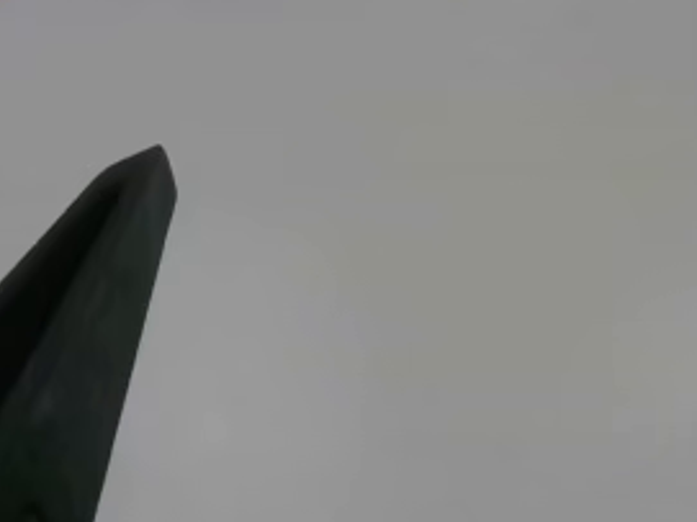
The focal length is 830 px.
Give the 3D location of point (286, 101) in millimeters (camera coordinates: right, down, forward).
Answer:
(-27, -72, 377)

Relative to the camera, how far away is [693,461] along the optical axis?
9.47 inches

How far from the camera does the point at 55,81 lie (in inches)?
15.79

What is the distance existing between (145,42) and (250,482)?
0.251 m

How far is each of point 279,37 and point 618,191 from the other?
0.189 m

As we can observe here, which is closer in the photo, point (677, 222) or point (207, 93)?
point (677, 222)

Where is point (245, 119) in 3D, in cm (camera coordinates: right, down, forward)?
(-4.4, -6.3, 37.0)

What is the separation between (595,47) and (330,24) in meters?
0.133

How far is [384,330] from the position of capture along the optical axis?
11.18 inches

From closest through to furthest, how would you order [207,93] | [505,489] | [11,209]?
[505,489], [11,209], [207,93]

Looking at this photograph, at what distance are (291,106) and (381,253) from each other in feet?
0.331

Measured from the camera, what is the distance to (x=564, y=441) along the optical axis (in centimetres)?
24.9

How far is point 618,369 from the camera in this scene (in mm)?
265

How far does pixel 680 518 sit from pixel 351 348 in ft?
0.373

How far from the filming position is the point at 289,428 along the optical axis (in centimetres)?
26.2

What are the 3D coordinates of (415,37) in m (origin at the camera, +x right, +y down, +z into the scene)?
(0.034, -0.111, 0.406)

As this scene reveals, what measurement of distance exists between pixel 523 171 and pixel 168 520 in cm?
18.6

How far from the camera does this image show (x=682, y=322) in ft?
0.900

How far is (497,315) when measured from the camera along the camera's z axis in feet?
0.932

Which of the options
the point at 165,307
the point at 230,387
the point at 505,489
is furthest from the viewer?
the point at 165,307

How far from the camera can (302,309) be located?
0.293 m

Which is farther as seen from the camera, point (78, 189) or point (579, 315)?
point (78, 189)

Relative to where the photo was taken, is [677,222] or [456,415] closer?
[456,415]
